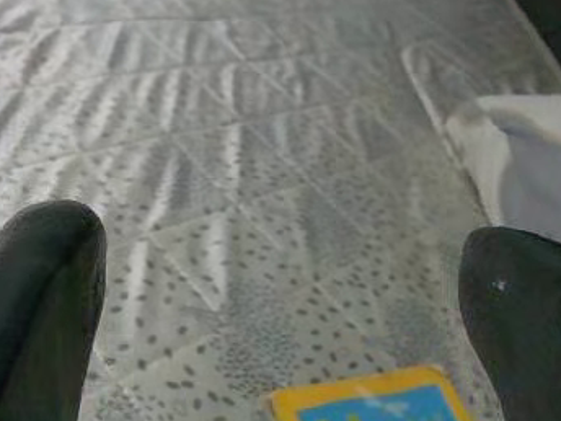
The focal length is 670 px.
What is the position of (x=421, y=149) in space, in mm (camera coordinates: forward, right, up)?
(803, 170, 74)

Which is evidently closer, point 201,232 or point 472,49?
point 201,232

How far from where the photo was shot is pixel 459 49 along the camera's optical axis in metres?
1.08

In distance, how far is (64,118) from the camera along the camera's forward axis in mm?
589

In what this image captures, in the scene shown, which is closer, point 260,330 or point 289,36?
point 260,330

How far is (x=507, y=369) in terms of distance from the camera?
92 mm

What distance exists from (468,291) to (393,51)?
0.92m

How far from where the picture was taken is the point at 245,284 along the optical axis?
20.80 inches

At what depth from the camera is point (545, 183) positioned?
66.8 centimetres

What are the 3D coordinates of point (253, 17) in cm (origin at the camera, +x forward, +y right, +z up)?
(88.2, -3.6, 26.2)

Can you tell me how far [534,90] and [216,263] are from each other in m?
0.75

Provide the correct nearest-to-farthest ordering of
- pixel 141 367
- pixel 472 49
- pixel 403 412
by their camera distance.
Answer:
1. pixel 141 367
2. pixel 403 412
3. pixel 472 49

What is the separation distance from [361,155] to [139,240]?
312 millimetres

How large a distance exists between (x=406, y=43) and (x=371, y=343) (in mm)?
617

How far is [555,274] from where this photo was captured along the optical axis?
82mm

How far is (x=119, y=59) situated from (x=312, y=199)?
0.838 ft

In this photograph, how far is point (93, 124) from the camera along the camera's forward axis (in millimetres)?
598

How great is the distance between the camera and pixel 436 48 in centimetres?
105.2

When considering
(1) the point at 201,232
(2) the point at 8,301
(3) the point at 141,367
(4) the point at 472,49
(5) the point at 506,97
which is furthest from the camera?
(4) the point at 472,49

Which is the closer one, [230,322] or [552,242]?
[552,242]

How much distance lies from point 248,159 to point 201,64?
0.527 ft

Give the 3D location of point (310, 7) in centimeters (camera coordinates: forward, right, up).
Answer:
(97.7, 4.5, 30.3)

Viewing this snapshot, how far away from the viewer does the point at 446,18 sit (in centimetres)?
115.7
